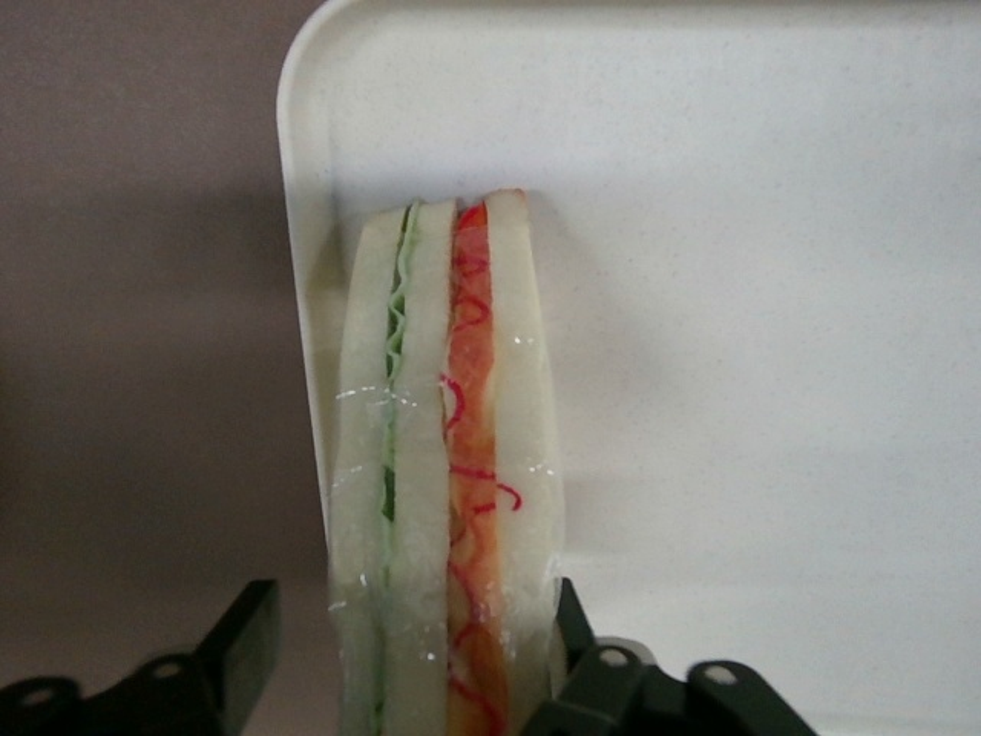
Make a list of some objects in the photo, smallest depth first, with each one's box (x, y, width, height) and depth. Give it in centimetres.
wrapped sandwich: [328, 190, 235, 546]; 12.2 cm
white tray: [279, 0, 702, 736]; 17.3 cm

